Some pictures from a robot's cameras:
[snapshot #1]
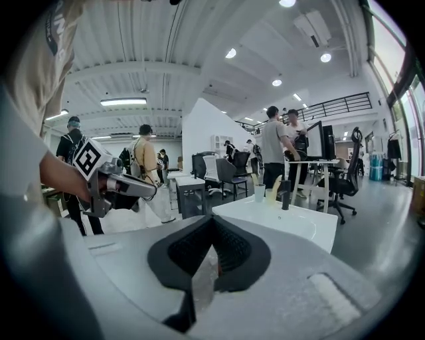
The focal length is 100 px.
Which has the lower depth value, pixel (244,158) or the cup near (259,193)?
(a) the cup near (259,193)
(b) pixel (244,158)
a
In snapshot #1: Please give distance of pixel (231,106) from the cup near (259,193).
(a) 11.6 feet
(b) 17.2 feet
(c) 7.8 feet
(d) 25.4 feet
d
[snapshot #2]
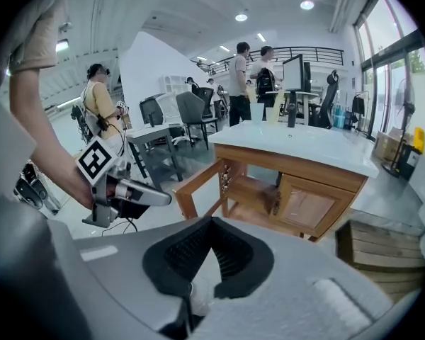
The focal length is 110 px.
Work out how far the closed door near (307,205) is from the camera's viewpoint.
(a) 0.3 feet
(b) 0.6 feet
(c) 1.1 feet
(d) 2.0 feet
c
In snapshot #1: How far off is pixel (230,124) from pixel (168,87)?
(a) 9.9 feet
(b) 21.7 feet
a
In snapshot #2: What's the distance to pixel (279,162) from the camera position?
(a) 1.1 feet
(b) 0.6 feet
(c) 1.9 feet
a
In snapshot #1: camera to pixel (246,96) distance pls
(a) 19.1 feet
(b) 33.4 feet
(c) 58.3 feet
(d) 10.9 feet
a
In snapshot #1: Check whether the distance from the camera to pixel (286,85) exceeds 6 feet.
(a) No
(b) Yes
b
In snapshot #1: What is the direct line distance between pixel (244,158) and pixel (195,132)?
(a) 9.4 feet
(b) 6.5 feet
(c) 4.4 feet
b
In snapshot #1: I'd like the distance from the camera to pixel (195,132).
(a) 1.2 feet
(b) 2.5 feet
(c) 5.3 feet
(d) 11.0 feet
d
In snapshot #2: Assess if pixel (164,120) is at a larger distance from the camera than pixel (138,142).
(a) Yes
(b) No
a
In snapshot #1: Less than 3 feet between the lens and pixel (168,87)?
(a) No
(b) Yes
a
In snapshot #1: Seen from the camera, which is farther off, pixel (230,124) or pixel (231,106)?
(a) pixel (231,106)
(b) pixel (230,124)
a
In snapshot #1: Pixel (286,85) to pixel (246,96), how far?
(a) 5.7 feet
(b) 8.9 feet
b
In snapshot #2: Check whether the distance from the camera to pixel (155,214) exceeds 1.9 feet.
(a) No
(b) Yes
b
